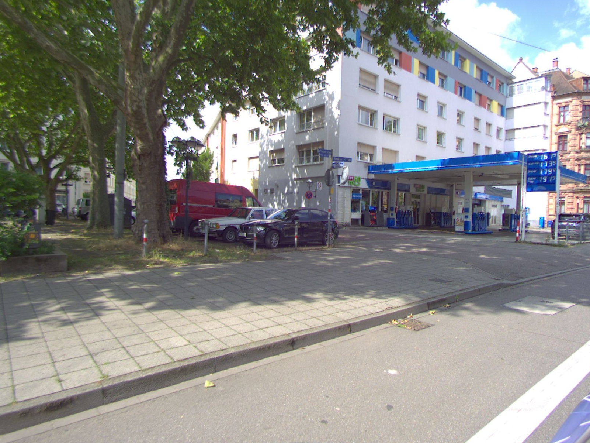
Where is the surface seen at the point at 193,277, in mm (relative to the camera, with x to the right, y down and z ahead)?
(-1961, 1042, 7103)

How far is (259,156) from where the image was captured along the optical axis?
3503 cm

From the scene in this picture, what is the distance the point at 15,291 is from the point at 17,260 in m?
1.40

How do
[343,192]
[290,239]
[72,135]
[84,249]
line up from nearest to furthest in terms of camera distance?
[84,249] → [290,239] → [343,192] → [72,135]

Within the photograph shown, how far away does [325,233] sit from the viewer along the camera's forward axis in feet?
45.6

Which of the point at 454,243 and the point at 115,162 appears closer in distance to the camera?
the point at 115,162

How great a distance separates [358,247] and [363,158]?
17.5 meters

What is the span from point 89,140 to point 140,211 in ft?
27.8

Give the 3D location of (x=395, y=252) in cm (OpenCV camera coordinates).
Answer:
(344, 102, 1246)

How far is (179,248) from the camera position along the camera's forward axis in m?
10.8

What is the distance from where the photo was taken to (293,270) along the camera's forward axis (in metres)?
8.47

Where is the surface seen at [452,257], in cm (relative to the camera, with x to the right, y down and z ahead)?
(515, 112, 1190)

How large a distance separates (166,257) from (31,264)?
279cm

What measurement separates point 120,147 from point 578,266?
16.5 m

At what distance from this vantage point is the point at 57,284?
20.3 ft

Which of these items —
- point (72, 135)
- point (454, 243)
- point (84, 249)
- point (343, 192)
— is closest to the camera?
point (84, 249)

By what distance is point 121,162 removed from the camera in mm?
14178

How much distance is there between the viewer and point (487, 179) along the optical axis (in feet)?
105

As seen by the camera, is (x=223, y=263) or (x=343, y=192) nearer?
(x=223, y=263)

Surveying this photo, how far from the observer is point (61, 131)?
34.4m

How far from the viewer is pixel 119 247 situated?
10379mm

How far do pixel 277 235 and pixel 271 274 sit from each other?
4906 mm

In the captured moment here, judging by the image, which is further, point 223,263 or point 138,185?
point 138,185
